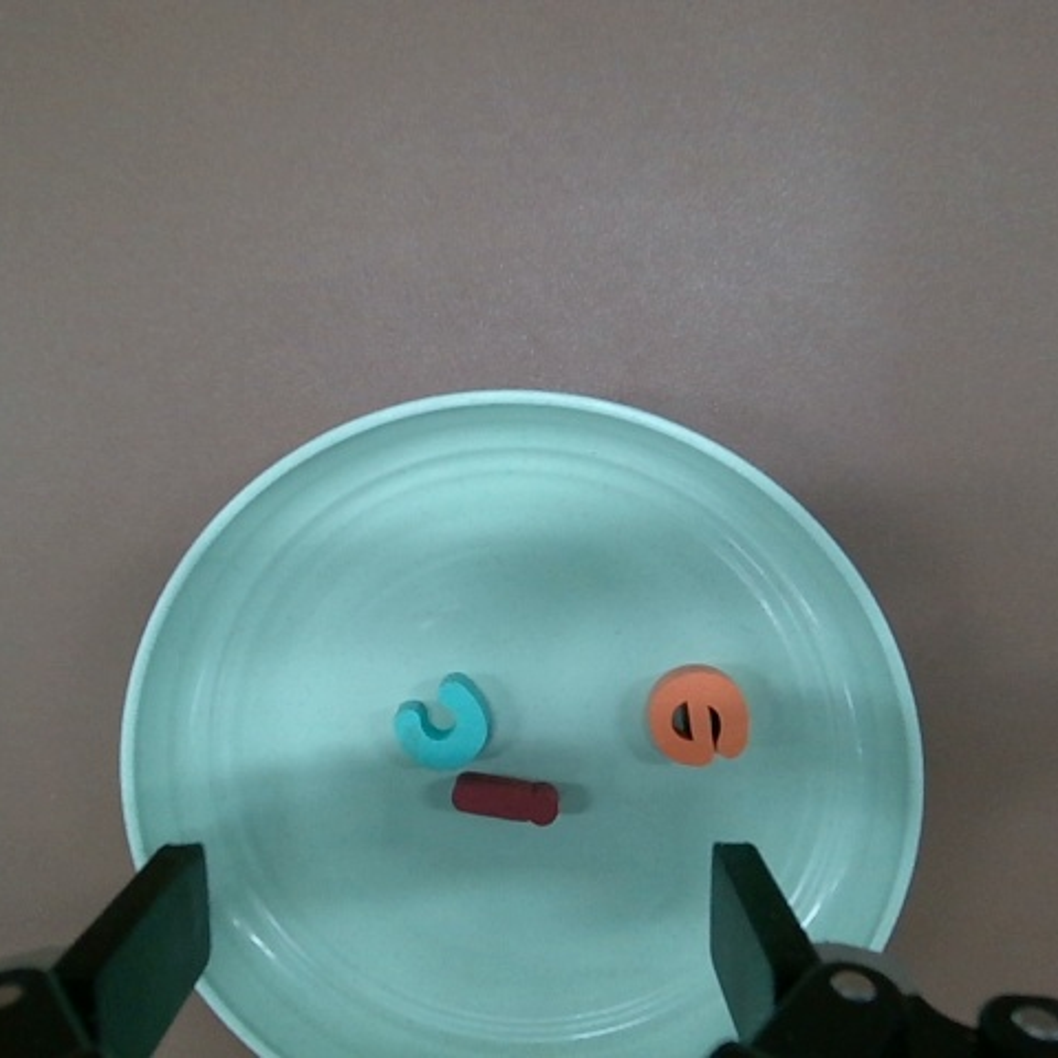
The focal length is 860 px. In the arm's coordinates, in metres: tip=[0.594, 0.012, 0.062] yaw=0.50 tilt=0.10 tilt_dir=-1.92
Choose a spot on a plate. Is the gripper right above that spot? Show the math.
Plate: at (560, 549)
Spot straight below the gripper: (495, 737)
Error right in the image ≈ 0.018 m
Error up in the image ≈ 0.049 m
Image right, in the arm's axes = (cos(yaw), sin(yaw)) = (cos(0.50), sin(0.50)) = (0.878, 0.479)
Image up, in the arm's axes = (-sin(yaw), cos(yaw)) = (-0.479, 0.878)
Move = error right × image right + error up × image up = 0.018 × (0.878, 0.479) + 0.049 × (-0.479, 0.878) = (-0.008, 0.052) m
New position = tip + move = (0.594, 0.012) + (-0.008, 0.052) = (0.586, 0.064) m
Distance to move = √((-0.008)² + 0.052²) = 0.053 m
Lined up (within 0.02 m)? 0.053 ≥ 0.02, so no
